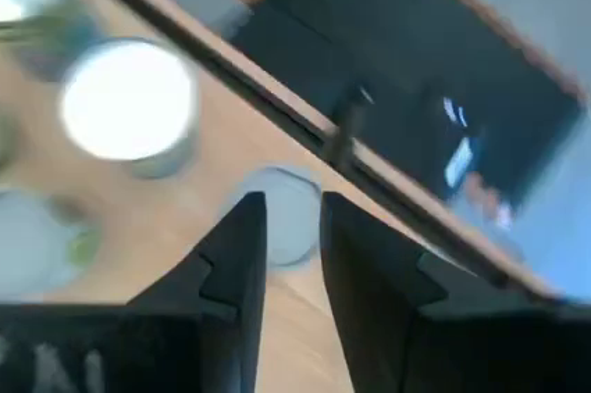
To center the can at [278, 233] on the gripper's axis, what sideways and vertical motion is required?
1.1 centimeters to the right and 9.1 centimeters down
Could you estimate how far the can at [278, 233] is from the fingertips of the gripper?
Around 16.5 centimeters
